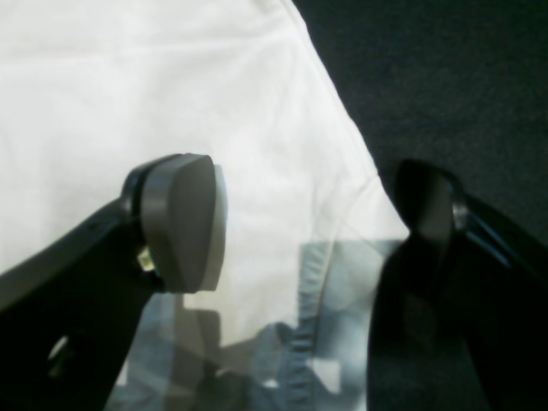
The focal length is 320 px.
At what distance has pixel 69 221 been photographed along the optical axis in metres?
0.133

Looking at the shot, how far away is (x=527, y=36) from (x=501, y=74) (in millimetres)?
19

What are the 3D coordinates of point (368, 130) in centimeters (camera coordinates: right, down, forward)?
(3.7, -2.9, 12.1)

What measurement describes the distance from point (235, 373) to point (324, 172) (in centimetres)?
8.4

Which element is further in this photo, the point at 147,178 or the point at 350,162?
the point at 350,162

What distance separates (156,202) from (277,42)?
0.084 meters

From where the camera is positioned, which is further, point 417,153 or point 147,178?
point 417,153

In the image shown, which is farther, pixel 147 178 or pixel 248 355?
pixel 248 355

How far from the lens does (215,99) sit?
0.416 ft

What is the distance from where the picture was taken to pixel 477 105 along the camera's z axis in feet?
0.386

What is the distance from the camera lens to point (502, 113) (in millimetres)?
117

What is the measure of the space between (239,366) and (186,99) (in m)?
0.106

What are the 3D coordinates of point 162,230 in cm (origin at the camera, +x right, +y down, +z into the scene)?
(-2.6, 0.6, 7.6)

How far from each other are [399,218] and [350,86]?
54mm

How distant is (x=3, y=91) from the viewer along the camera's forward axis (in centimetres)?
13.6

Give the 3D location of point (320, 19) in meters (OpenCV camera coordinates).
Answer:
(0.019, -0.073, 0.124)

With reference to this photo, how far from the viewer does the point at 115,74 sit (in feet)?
0.434

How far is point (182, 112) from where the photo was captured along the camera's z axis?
0.422ft

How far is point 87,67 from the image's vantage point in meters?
0.133

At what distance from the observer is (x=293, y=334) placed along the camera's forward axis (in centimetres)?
12.0

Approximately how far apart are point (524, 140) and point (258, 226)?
0.109 m
